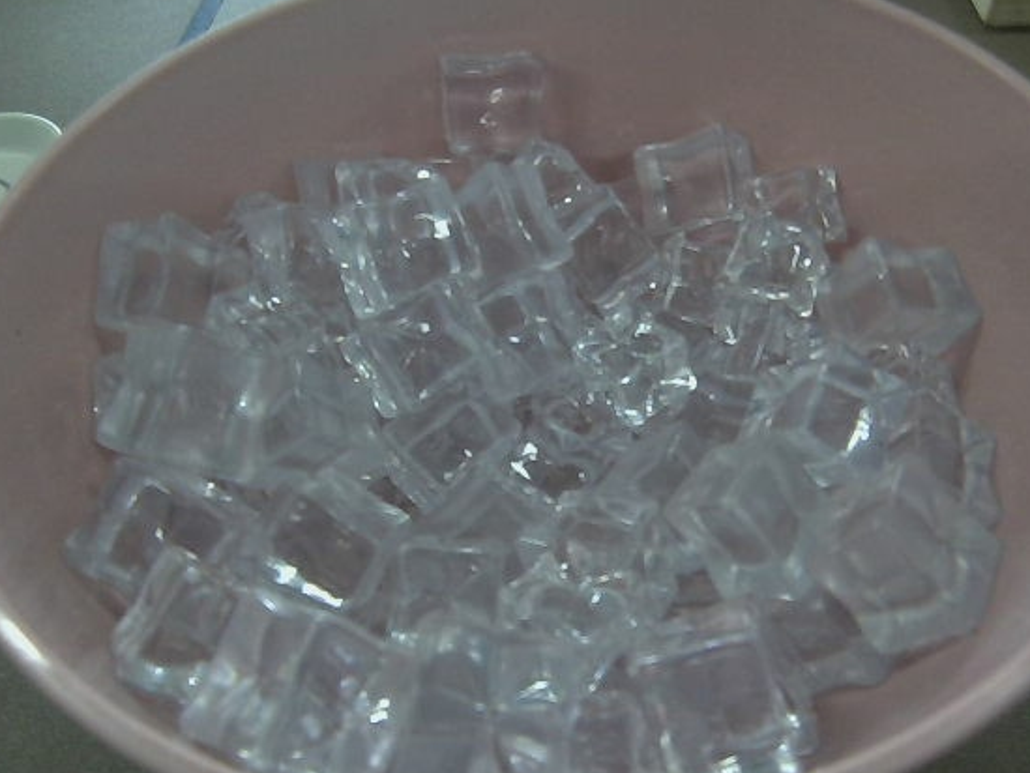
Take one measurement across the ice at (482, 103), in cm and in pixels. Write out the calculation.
Physical size ≈ 2.5 cm
Edges: (442, 106), (539, 101)
Apparent size = √((539 - 442)² + (106 - 101)²) = 97 px
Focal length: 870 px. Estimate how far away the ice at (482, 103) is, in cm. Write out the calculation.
Depth = focal length × physical size / apparent size = 870 × 2.5 / 97 = 22.4 cm
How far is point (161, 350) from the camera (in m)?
0.161
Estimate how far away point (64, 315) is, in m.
0.161
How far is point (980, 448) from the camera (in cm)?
15.8
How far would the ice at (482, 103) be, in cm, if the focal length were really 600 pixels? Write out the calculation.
Depth = focal length × physical size / apparent size = 600 × 2.5 / 97 = 15.5 cm
